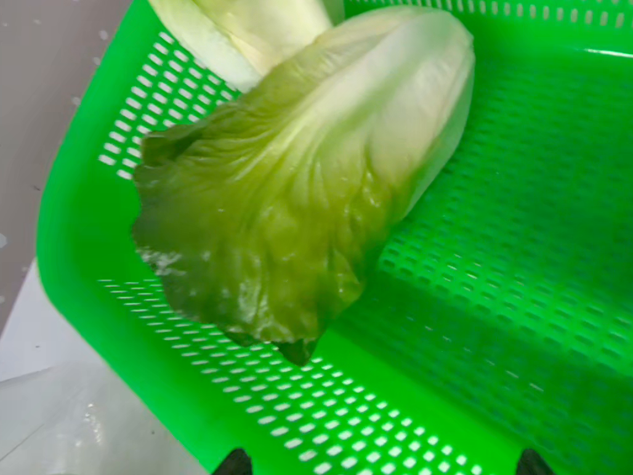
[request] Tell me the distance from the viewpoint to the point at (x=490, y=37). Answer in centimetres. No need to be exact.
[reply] 23 cm.
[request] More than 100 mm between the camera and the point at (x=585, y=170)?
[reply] Yes.
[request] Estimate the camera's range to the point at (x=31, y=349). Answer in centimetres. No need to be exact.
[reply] 42 cm.
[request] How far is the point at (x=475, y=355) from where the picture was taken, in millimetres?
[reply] 201 mm.
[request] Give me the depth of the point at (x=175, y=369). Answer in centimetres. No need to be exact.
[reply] 19 cm.
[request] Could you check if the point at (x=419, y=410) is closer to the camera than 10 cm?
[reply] No.
